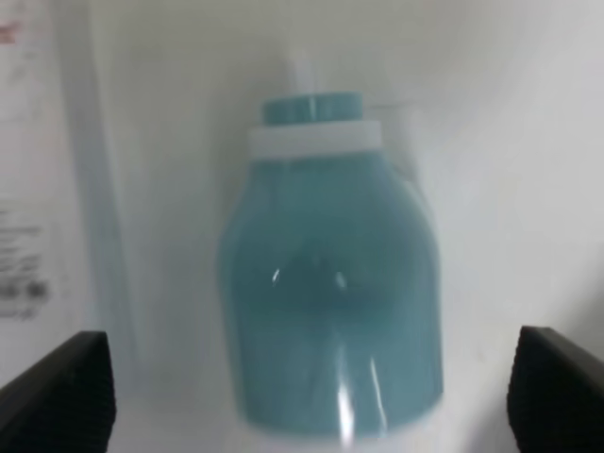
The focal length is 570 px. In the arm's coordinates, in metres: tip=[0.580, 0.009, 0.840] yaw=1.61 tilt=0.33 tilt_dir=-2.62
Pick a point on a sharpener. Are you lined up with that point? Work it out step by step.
Sharpener: pixel (330, 282)
Spot straight below the gripper: (339, 285)
Offset right in the picture ≈ -0.004 m
Offset up in the picture ≈ 0.000 m
Picture right, in the arm's axes = (cos(yaw), sin(yaw)) = (cos(1.61), sin(1.61)) = (-0.039, 0.999)
Picture up, in the arm's axes = (-sin(yaw), cos(yaw)) = (-0.999, -0.039)
Move = offset right · picture right + offset up · picture up = -0.004 · (-0.039, 0.999) + 0.000 · (-0.999, -0.039) = (0.000, -0.004) m
Goal = tip + move = (0.580, 0.009) + (0.000, -0.004) = (0.580, 0.005) m
Length of the move = √(0.000² + (-0.004)²) = 0.004 m
Lined up (within 0.02 m)? 0.004 < 0.02, so yes
